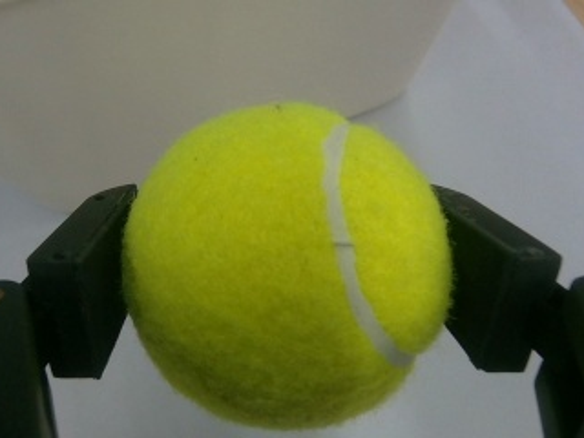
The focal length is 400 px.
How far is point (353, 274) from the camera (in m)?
0.068
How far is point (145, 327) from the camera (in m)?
0.078
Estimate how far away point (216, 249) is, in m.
0.070
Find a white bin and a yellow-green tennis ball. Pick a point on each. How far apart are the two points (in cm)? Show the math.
White bin: at (53, 86), depth ≈ 13.4 cm
Yellow-green tennis ball: at (287, 252), depth ≈ 6.8 cm
Gap across the image ≈ 8.8 cm
Depth gap = 13.4 - 6.8 = 6.6 cm
Straight-line distance = sqrt(gap across the image^2 + depth gap^2) = sqrt(8.8^2 + 6.6^2) = 11.0 cm
